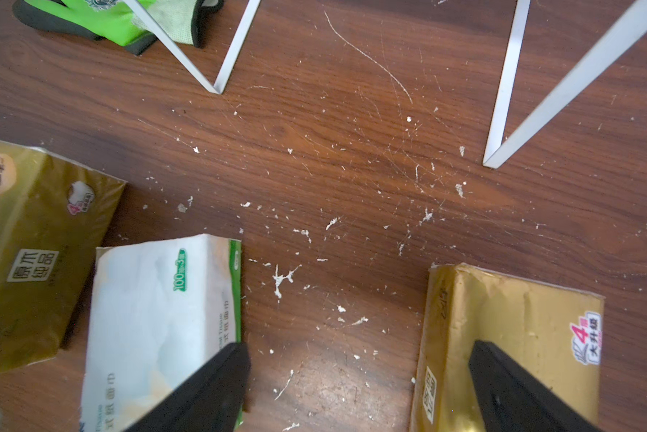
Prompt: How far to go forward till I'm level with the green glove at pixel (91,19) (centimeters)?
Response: 27.2 centimeters

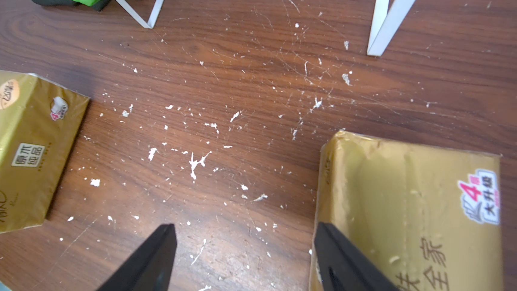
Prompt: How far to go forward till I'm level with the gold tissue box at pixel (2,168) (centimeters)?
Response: 10.4 centimeters

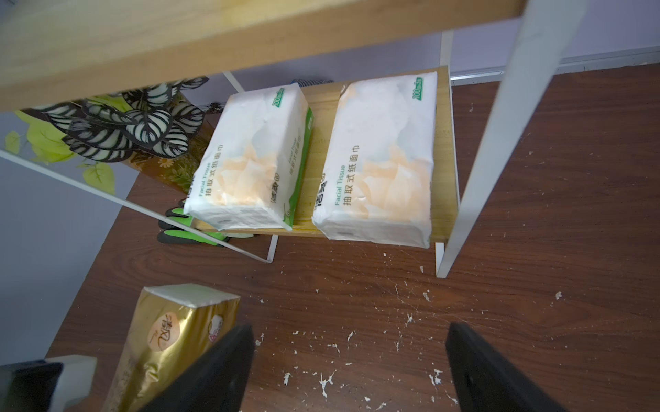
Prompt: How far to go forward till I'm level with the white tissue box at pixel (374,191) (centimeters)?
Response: 9.8 centimeters

